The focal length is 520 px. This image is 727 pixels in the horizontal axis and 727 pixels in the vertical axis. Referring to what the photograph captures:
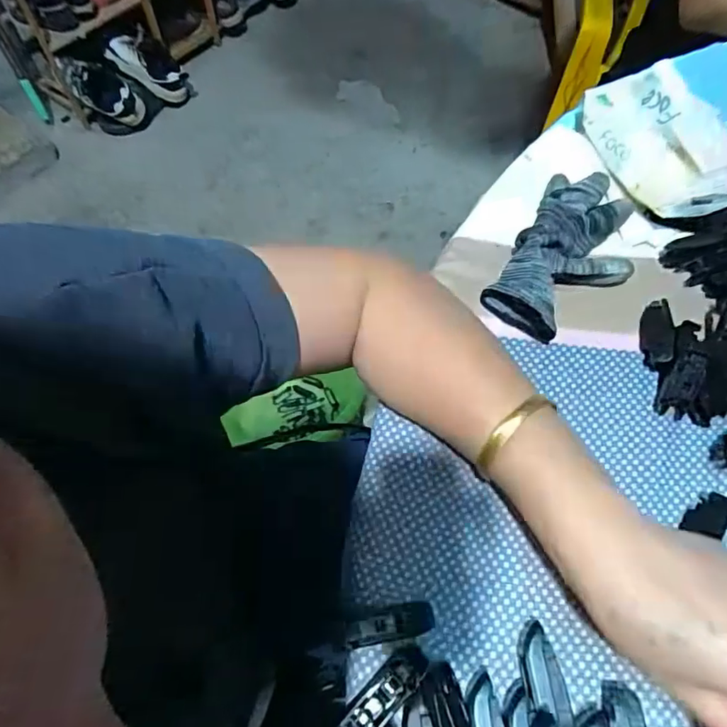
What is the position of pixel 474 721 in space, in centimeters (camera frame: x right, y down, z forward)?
(5.5, 17.7, 25.9)

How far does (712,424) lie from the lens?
1.110ft

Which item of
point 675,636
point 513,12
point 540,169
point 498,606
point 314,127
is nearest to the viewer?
point 675,636

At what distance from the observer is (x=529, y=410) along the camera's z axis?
0.278 m

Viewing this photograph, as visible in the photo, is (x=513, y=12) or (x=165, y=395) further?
(x=513, y=12)

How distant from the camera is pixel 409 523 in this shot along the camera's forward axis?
0.314 meters

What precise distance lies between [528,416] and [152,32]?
6.296 ft

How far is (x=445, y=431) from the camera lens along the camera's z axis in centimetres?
33.2

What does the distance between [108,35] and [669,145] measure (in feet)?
6.163

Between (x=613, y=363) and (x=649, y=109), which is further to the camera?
(x=649, y=109)

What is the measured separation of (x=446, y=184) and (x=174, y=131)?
0.966 metres

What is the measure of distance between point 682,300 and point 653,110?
0.488ft

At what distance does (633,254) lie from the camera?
16.04 inches

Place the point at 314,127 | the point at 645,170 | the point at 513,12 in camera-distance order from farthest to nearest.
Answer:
the point at 513,12
the point at 314,127
the point at 645,170

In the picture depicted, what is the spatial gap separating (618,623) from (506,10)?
265.4cm

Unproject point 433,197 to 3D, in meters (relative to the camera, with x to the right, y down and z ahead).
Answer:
(0.227, -0.541, 1.707)

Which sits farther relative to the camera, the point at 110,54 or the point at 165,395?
the point at 110,54

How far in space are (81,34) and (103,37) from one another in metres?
0.067

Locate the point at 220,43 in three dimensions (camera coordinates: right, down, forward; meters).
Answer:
(-0.547, -1.225, 2.006)

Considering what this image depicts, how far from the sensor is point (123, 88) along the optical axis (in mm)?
1646

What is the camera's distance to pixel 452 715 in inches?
10.30

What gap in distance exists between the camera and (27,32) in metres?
1.526

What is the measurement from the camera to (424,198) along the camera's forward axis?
1715 mm
